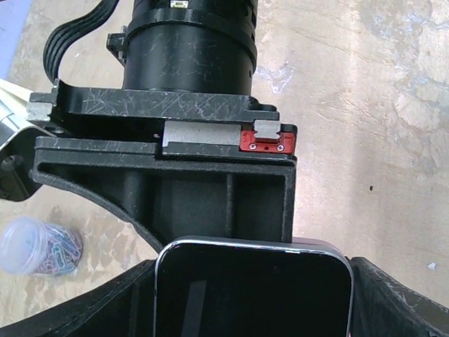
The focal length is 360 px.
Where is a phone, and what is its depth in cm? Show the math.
Position in the image: (253, 298)
Opposite edges: (155, 320), (348, 328)
Span in the image = √((348 - 155)² + (328 - 320)²) = 193 px
True span ≈ 6.6 cm
Depth = focal length × true span / span in the image = 360 × 6.6 / 193 = 12.3 cm
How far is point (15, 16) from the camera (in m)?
0.576
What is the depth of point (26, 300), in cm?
41.3
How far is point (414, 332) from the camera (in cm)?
7.8
